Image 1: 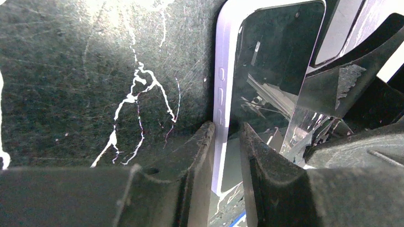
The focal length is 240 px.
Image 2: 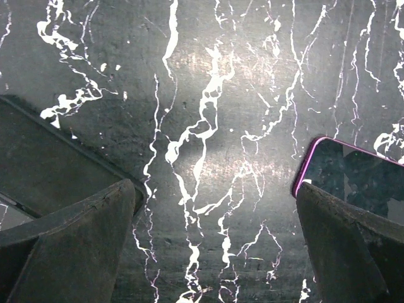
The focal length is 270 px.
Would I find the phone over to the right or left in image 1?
right

